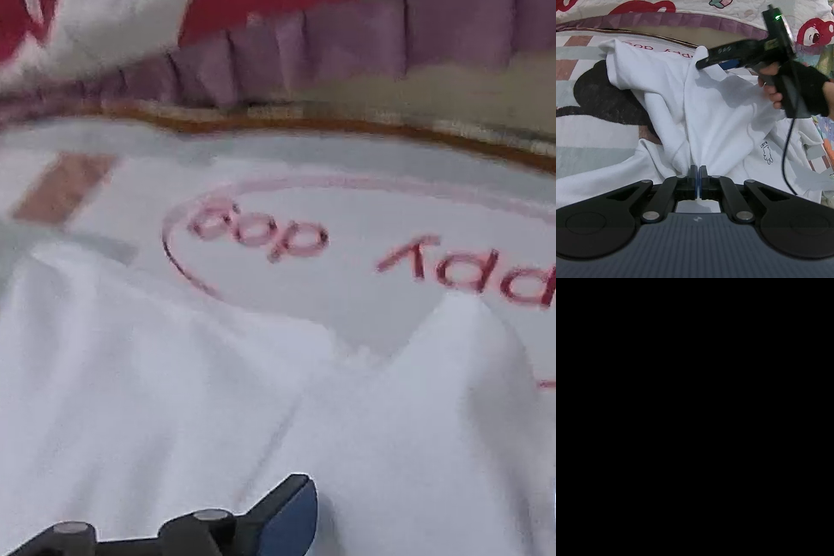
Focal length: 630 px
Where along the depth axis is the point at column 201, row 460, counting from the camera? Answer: Depth: 0.188 m.
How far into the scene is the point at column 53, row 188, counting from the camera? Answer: 0.421 m.
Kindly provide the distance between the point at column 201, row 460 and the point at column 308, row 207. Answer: They're about 0.166 m apart.
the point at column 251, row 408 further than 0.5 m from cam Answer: No
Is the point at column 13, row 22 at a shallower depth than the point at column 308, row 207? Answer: No
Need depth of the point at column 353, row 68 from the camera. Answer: It's about 0.335 m away.
